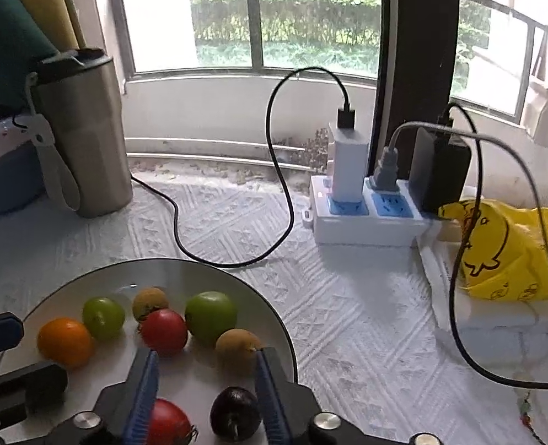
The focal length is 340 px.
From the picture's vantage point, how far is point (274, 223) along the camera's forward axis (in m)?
0.309

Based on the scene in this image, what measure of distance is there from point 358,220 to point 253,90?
5.085 feet

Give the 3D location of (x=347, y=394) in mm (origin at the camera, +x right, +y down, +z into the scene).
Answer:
(48, 99, 181)

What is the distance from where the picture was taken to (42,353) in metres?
0.159

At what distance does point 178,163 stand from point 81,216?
4.942 ft

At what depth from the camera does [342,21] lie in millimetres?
1517

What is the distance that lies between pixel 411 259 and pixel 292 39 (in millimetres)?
1665

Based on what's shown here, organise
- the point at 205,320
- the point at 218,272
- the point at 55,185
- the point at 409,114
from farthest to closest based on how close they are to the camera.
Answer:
the point at 409,114, the point at 55,185, the point at 218,272, the point at 205,320

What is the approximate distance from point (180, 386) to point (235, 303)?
0.062 meters

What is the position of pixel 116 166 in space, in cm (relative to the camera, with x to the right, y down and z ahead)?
(-14.9, -5.8, 30.0)

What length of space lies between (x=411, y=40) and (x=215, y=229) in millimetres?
271

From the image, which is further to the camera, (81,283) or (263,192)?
(263,192)

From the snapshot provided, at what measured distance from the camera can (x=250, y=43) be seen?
1624 mm

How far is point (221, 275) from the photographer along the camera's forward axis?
8.56 inches

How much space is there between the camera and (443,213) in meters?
0.257

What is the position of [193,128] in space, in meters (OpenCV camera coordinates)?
(-0.430, -0.532, 1.809)

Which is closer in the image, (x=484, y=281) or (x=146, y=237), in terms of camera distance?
(x=484, y=281)

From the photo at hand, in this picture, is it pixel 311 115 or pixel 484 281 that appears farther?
pixel 311 115

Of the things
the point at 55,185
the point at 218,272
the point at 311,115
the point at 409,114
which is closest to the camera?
the point at 218,272

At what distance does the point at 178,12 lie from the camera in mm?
1537

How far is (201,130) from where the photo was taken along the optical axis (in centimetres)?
180.9

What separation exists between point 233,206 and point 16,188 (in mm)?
242

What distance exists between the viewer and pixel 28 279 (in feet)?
0.782
